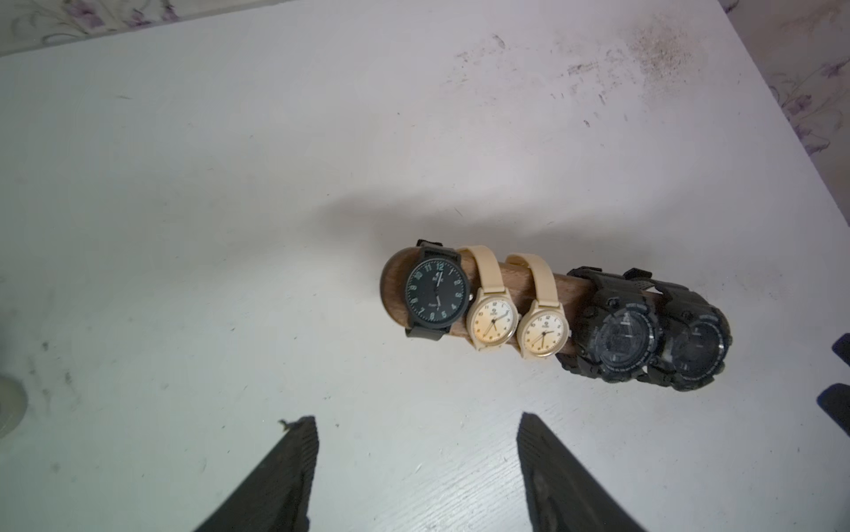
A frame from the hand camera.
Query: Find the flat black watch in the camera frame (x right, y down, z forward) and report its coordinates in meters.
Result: [0.010, 0.018, 0.177]
